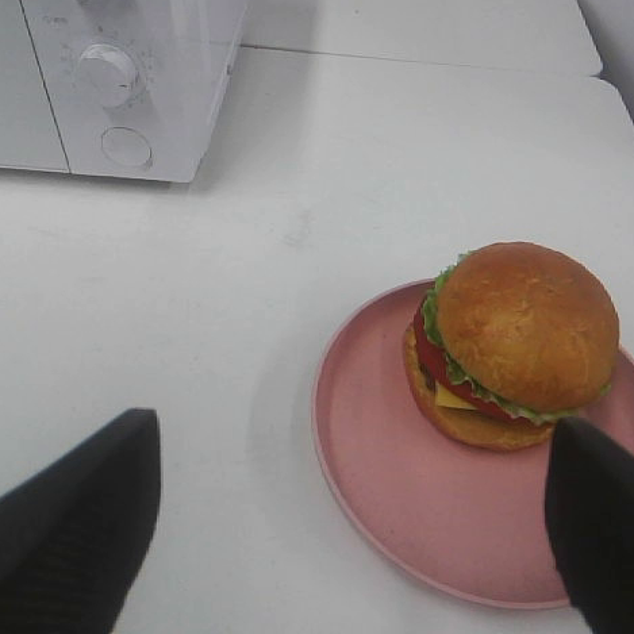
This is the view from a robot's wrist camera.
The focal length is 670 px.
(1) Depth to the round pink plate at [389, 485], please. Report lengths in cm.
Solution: 35.5 cm
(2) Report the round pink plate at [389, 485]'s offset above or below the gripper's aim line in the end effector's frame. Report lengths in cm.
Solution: 15.3 cm down
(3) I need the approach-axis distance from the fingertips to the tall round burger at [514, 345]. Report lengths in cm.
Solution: 19.2 cm
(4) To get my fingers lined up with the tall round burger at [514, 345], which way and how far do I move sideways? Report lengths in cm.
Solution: 7.7 cm to the right
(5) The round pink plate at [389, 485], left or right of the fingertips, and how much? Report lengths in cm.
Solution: 1.8 cm to the right
